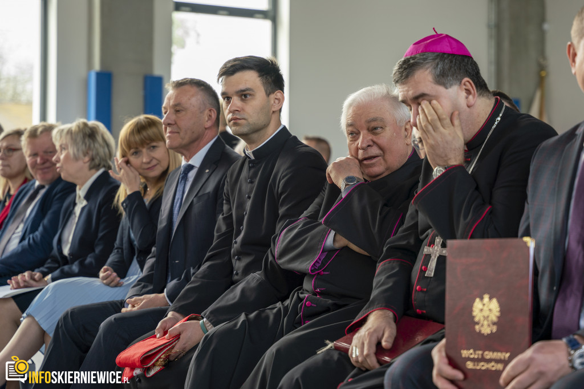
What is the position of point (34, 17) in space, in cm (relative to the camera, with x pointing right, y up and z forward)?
(-326, 223, 817)

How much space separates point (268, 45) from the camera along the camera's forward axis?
30.6 ft

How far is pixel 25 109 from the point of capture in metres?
8.27

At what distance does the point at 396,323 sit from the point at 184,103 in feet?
7.32

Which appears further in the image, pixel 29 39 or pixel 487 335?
pixel 29 39

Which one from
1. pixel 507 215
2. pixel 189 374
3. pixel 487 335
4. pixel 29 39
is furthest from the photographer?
pixel 29 39

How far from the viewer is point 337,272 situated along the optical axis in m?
2.53

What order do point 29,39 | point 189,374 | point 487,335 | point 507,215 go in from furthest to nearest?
point 29,39 > point 189,374 > point 507,215 > point 487,335

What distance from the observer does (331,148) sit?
9016mm

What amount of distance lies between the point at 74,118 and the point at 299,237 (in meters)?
6.10

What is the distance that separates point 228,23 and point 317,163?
6.49 m

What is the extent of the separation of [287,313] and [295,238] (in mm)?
312

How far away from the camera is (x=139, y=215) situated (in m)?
3.86

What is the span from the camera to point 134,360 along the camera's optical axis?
2.67m

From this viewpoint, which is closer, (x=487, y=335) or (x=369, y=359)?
(x=487, y=335)

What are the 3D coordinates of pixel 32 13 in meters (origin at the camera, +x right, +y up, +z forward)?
(-3.28, 2.29, 8.16)

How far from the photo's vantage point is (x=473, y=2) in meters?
9.89

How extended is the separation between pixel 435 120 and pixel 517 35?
8816 mm

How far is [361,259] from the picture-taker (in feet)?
8.36

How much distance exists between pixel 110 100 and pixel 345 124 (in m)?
5.57

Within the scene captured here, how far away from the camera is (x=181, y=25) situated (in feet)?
28.8

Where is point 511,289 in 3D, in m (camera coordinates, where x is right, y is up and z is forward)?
(0.50, -0.22, 1.47)

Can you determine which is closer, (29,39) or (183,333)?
(183,333)
